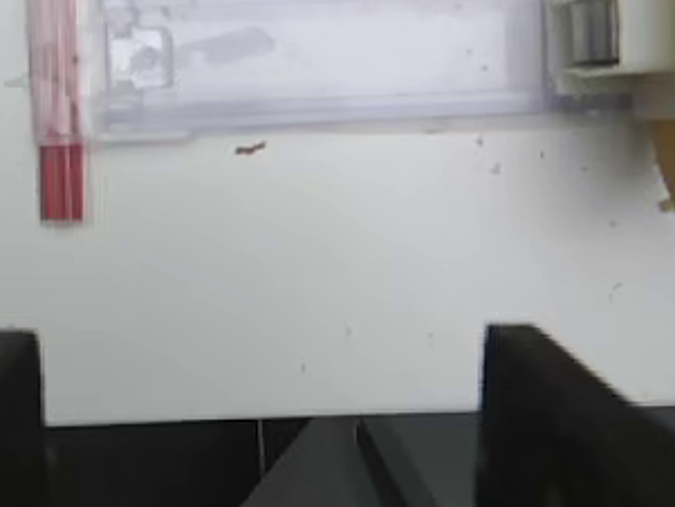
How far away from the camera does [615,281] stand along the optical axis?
0.270 m

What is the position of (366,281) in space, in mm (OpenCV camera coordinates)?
(7, 7, 263)

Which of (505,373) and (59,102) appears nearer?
(505,373)

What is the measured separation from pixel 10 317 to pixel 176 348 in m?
0.040

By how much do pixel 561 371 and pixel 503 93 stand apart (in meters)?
0.162

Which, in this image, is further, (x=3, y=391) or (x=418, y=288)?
(x=418, y=288)

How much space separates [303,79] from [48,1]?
62 millimetres

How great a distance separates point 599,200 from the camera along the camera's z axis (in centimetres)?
26.7

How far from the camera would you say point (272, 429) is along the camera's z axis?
0.321 meters

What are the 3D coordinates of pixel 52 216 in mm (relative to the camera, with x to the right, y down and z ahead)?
(-66, -8, 253)

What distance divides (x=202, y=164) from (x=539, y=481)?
166mm

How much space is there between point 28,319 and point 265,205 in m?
0.062

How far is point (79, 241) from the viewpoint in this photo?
25.5 cm

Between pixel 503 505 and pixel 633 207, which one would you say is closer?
pixel 503 505

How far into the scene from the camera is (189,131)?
0.254 meters

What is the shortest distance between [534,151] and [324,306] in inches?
2.44

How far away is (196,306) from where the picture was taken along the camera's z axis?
0.259 m

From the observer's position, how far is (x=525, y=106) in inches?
10.28

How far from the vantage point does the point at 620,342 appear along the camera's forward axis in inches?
10.69

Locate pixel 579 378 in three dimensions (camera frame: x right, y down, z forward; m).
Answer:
(0.022, 0.011, 0.105)

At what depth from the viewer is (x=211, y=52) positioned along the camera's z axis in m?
0.252
